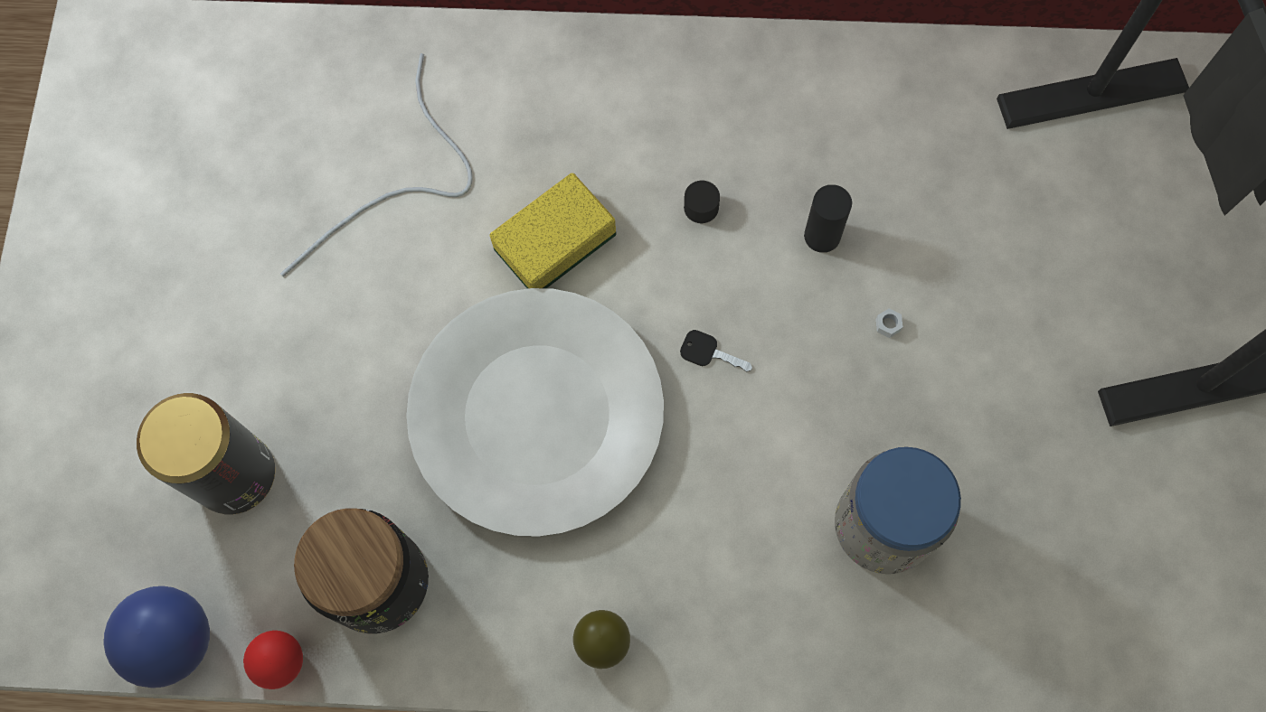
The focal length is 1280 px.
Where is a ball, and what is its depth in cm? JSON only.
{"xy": [273, 660], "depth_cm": 93.2}
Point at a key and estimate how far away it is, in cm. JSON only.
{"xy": [707, 351], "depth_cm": 104.0}
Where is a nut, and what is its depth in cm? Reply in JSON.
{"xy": [890, 315], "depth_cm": 104.3}
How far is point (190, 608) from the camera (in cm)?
93.5
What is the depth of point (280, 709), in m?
1.744
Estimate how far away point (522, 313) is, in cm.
104.2
